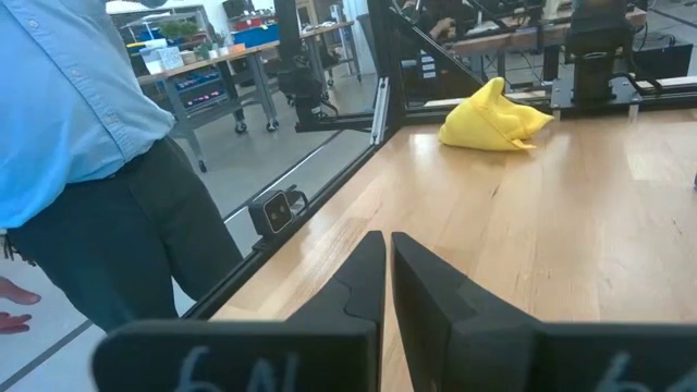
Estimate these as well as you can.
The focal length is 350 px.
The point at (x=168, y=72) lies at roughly 331.7cm from the camera.
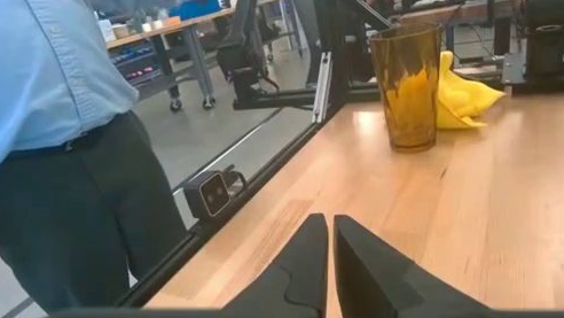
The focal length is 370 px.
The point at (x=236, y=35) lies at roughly 85.8cm from the camera.
